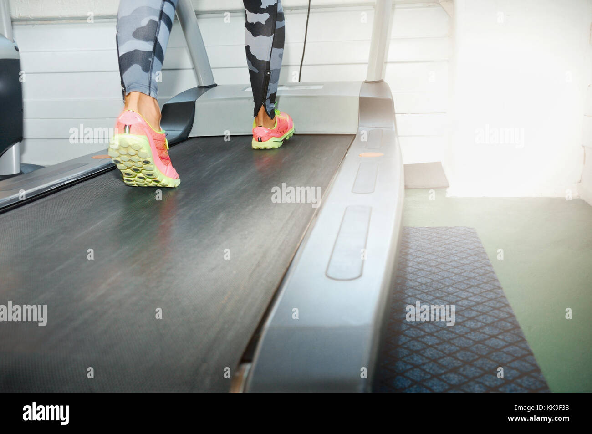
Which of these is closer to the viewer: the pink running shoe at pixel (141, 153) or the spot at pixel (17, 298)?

spot at pixel (17, 298)

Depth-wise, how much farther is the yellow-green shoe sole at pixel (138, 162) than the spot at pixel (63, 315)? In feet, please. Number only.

1.6

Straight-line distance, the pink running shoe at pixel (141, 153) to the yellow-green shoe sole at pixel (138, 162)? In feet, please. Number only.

0.2

